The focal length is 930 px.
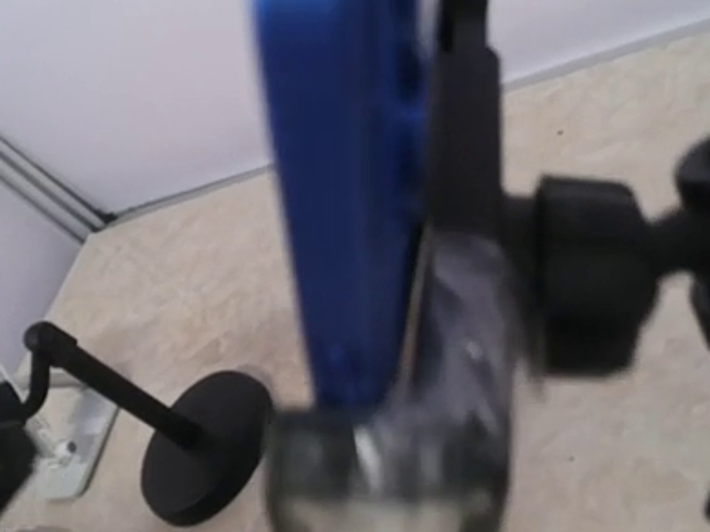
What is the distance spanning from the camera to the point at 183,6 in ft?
2.407

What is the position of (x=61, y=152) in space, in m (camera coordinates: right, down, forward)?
(-0.314, -0.122, 0.976)

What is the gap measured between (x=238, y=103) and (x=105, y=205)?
0.300 m

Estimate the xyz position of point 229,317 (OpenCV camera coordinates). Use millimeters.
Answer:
(-96, 39, 714)

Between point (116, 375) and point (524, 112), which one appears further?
point (524, 112)

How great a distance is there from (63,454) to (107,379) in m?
0.171

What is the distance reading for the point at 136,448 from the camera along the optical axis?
2.251 ft

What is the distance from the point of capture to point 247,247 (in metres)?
0.760

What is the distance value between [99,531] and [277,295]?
0.217 m

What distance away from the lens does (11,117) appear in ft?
3.115

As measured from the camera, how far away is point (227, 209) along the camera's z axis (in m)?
0.830

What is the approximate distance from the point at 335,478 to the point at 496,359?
0.068 feet

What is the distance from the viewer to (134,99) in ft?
2.820

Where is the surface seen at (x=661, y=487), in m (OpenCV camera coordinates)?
(0.133, 0.096, 0.387)

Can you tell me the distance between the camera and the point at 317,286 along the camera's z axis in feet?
0.267

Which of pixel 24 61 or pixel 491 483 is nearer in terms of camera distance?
pixel 491 483

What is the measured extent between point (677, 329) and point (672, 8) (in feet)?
0.848

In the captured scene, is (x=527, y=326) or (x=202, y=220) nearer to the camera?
(x=527, y=326)

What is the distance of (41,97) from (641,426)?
27.67 inches

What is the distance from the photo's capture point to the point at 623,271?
4.30 inches

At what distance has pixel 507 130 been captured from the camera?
0.643 metres

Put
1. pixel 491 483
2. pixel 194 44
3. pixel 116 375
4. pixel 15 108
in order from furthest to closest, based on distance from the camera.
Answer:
pixel 15 108
pixel 194 44
pixel 116 375
pixel 491 483

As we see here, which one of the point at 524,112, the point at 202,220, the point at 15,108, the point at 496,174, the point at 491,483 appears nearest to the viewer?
the point at 491,483
